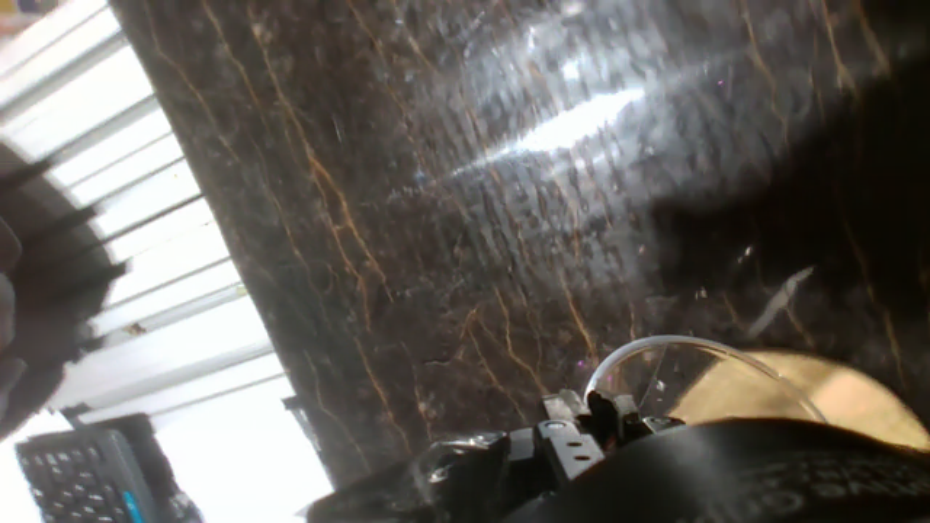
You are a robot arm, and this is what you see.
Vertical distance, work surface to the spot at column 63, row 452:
1.0 inches
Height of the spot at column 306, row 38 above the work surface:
0.0 inches
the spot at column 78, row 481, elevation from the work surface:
1.2 inches
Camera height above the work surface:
14.4 inches
